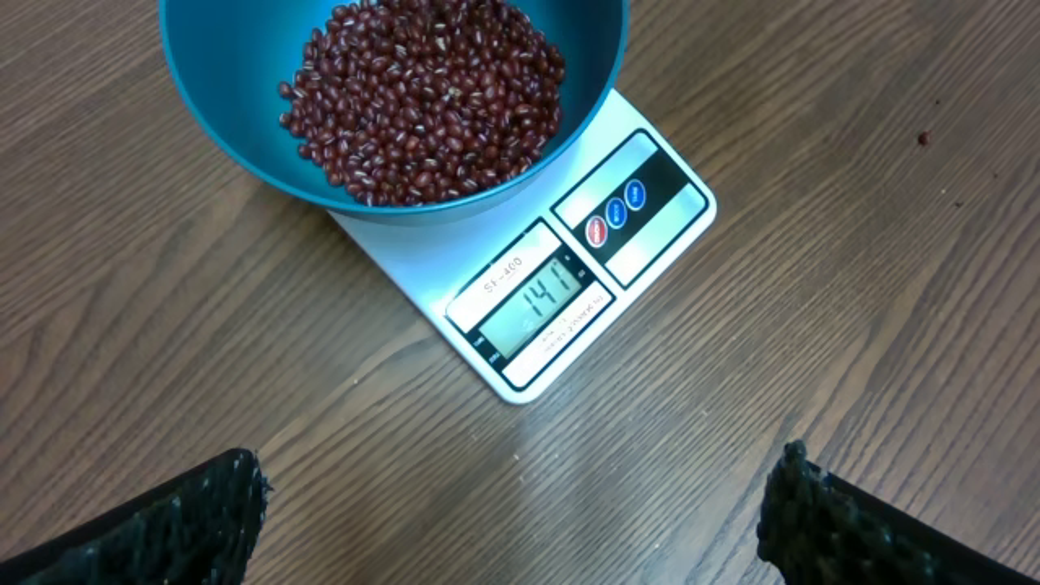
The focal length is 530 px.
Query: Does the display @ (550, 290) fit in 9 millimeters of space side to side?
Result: no
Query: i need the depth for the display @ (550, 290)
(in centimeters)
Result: 26.0 centimeters
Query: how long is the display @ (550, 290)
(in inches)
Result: 2.0 inches
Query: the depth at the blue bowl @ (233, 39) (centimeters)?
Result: 21.4 centimeters
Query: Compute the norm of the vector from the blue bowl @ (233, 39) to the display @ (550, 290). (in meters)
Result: 0.173 meters
